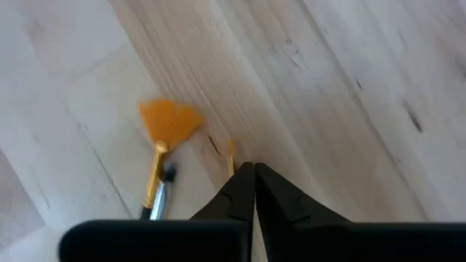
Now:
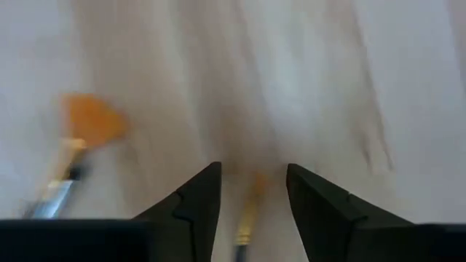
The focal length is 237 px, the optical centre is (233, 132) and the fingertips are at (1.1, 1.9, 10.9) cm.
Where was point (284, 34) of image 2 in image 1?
out of view
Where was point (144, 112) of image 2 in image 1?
[213, 98]
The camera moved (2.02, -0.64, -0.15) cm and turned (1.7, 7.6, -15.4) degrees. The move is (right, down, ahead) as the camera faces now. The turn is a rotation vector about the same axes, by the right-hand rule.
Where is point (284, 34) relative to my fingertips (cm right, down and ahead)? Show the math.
In image 1: out of view, so can't triangulate
Estimated depth ~ 10.3 cm
Right of the camera = (x - centre x) * depth / focal length = (284 - 233) * 10.3 / 237 = 2.2 cm
Down from the camera = (y - centre y) * depth / focal length = (34 - 132) * 10.3 / 237 = -4.3 cm
Offset = (right, down, depth) - fingertips = (2.2, -4.3, 10.3) - (1.1, 1.9, 10.9) = (1.1, -6.2, -0.6) cm
Between the fingers? no
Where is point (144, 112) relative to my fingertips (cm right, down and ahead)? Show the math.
In image 1: (213, 98)
Lens distortion: small
Corrected for the turn = (213, 98) rotated by (-1.7, -7.6, 15.4) degrees = (190, 96)
Disparity in x = 190 - 144 = 46 px
Pixels from centre = 190 - 233 = -43 px
Depth = (focal length * move right - pixels from centre * move ahead) / disparity = (237 * 2.02 - (-43) * (-0.15)) / 46 = (478.74 - 6.45) / 46 = 472.29 / 46 = 10.3 cm
Right of the camera = (x - centre x) * depth / focal length = (144 - 233) * 10.3 / 237 = -3.9 cm
Down from the camera = (y - centre y) * depth / focal length = (112 - 132) * 10.3 / 237 = -0.9 cm
Offset = (right, down, depth) - fingertips = (-3.9, -0.9, 10.3) - (1.1, 1.9, 10.9) = (-5.0, -2.8, -0.6) cm
Between the fingers? no
